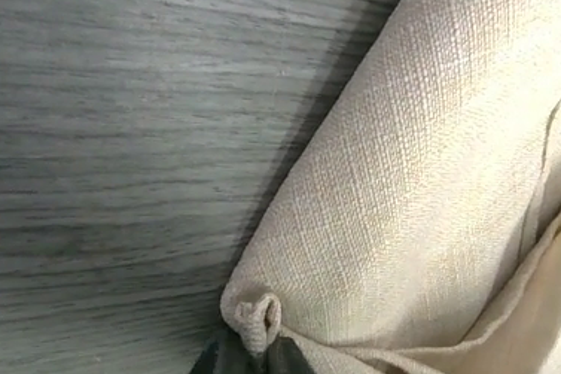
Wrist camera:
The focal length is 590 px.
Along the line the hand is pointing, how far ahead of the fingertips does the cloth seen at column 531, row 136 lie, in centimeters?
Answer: 6.0 centimeters
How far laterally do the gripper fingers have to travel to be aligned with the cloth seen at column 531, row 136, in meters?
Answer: right 0.083 meters
